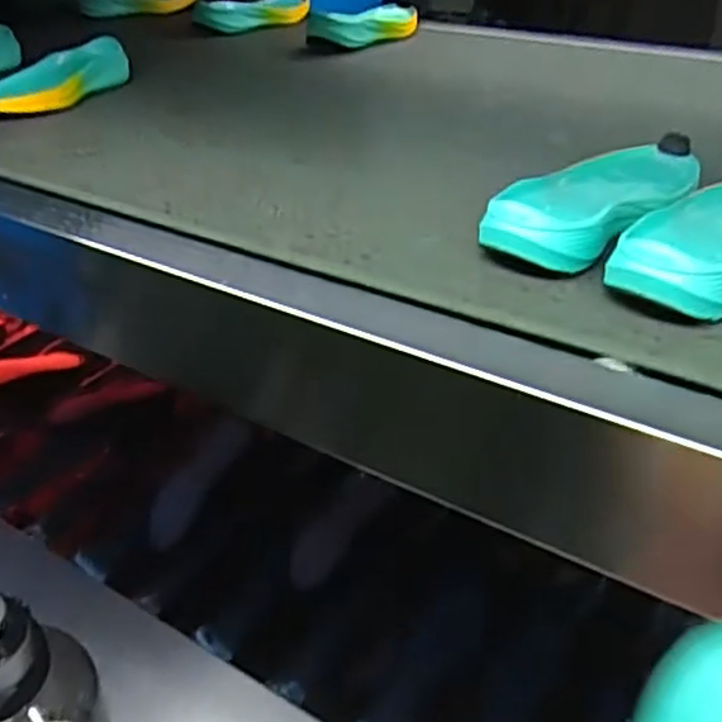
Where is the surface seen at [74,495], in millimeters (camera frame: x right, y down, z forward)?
(-432, 203, 1183)

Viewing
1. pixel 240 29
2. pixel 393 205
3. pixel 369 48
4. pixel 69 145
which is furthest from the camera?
pixel 240 29

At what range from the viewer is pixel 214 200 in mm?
597

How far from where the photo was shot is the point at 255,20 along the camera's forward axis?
1.159m

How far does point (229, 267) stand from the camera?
19.13 inches

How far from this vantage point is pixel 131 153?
692 millimetres

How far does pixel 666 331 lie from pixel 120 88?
2.238ft

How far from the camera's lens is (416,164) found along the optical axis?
0.659 meters

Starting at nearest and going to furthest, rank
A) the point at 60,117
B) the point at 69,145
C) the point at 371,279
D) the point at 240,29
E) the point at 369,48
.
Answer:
the point at 371,279
the point at 69,145
the point at 60,117
the point at 369,48
the point at 240,29

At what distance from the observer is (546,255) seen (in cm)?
47.7

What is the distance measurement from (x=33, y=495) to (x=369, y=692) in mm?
623

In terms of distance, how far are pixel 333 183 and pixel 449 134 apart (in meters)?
0.168

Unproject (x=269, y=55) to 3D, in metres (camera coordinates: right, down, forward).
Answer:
(-0.119, -0.398, 1.023)

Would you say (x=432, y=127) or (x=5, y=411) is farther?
(x=5, y=411)

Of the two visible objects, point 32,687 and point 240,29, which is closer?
point 32,687

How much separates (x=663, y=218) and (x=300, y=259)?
0.771 ft

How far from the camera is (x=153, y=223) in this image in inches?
21.94

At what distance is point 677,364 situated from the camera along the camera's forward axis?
1.336ft

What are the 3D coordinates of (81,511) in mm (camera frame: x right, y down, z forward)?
(-426, 229, 1198)

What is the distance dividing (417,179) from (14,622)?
1.426ft

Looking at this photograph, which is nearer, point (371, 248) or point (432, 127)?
point (371, 248)

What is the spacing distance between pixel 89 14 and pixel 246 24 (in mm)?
279

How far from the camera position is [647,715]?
29.1 centimetres
